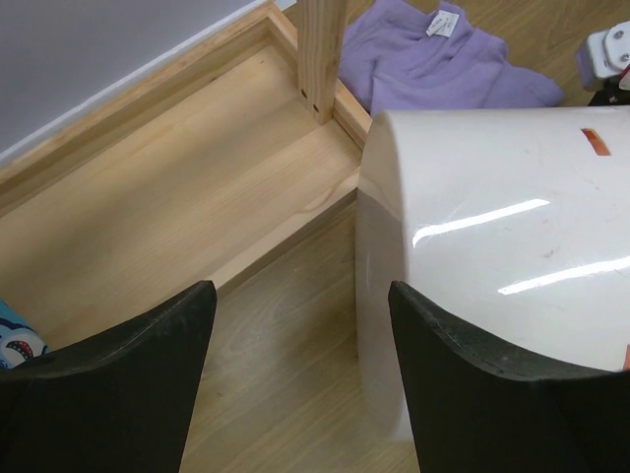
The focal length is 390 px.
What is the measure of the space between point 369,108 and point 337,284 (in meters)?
0.203

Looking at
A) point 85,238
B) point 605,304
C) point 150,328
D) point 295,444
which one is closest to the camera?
point 150,328

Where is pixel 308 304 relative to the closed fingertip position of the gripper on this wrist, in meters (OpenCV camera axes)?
(-0.004, 0.050, 0.273)

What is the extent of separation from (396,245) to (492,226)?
0.153 ft

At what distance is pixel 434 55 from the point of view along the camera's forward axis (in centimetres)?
44.2

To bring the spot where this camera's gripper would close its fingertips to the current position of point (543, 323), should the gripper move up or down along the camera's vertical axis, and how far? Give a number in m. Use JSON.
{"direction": "down", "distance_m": 0.020}

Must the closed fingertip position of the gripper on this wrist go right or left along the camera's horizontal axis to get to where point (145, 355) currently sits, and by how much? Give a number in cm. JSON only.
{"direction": "left", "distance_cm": 3.5}

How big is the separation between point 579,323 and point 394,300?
0.335 ft

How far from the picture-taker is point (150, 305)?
41.3 cm

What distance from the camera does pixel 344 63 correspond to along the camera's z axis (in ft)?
1.465

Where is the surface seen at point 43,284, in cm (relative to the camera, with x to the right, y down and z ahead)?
(-29.8, 4.7, 41.5)

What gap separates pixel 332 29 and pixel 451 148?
0.565 feet

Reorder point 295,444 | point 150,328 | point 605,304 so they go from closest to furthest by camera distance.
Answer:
point 150,328
point 605,304
point 295,444

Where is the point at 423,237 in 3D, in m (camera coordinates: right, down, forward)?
(0.050, -0.002, 0.183)

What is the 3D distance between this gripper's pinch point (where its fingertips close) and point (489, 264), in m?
0.093

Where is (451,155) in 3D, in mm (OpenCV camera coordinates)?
(68, -44, 196)

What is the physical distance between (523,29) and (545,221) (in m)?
0.442

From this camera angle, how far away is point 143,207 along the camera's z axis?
17.09 inches

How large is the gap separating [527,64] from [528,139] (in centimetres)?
36.9

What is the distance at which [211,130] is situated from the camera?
45.4cm

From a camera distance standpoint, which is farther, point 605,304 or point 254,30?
point 254,30

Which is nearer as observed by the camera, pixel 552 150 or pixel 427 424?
pixel 427 424

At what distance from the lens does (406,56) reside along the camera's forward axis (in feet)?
1.477

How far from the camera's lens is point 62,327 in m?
0.406

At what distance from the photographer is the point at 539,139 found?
20.2 cm

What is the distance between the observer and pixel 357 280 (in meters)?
0.388

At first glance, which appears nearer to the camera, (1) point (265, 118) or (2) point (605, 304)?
(2) point (605, 304)
